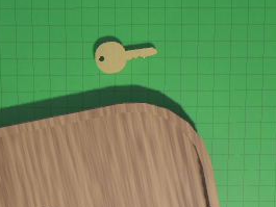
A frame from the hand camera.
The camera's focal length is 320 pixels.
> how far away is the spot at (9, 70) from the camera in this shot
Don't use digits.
Twenty-two centimetres.
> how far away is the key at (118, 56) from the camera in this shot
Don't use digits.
Twenty-three centimetres.
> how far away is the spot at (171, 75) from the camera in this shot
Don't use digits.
Twenty-three centimetres.
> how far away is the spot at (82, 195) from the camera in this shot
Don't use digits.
Twenty-four centimetres.
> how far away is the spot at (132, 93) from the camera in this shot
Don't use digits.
Twenty-three centimetres.
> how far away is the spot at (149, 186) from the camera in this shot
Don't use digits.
Twenty-four centimetres.
